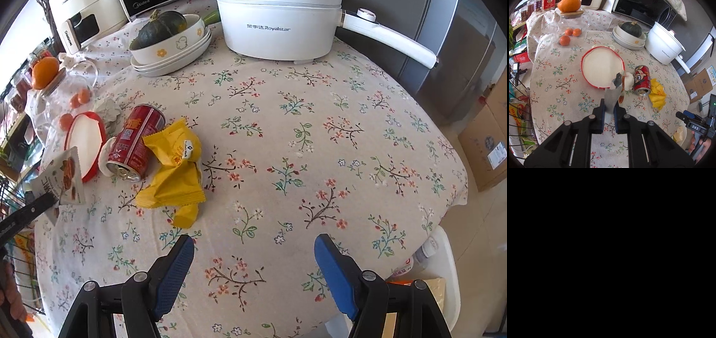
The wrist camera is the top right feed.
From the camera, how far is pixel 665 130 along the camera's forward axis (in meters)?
0.19

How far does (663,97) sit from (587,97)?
220 millimetres

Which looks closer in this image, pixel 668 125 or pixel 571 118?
pixel 571 118

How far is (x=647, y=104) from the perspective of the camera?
0.733 feet

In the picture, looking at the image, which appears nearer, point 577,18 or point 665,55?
point 577,18

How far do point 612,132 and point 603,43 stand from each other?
0.32m

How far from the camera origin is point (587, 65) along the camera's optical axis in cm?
20.5

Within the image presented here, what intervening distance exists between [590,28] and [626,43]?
0.24m

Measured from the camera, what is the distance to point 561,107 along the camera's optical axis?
150 mm

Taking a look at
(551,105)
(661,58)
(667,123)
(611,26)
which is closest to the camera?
(551,105)

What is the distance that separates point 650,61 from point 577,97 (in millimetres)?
352

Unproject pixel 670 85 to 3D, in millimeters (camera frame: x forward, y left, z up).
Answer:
(317, -314, -19)

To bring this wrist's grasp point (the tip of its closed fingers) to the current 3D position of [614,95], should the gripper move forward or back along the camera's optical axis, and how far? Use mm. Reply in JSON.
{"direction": "back", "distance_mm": 39}

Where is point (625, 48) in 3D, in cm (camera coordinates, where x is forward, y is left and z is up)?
(33.4, -7.4, 14.8)

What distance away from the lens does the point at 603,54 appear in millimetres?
209

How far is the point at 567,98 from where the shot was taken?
0.17m

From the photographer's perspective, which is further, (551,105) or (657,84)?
(657,84)

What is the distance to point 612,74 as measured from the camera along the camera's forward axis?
0.691 feet

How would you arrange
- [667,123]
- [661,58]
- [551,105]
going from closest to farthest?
[551,105], [667,123], [661,58]

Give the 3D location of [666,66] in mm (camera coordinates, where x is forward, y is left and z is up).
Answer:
(405, -371, 94)

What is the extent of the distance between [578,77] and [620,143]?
19.9 centimetres

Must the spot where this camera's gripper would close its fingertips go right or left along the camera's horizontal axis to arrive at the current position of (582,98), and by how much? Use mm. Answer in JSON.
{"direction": "left", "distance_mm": 63}

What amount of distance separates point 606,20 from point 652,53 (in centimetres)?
31.5

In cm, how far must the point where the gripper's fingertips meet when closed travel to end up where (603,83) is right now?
8.0

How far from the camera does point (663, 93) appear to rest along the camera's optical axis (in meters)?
0.21

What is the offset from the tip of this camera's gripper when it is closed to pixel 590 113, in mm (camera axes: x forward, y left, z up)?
(36, 41, -37)

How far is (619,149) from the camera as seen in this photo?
13.6cm
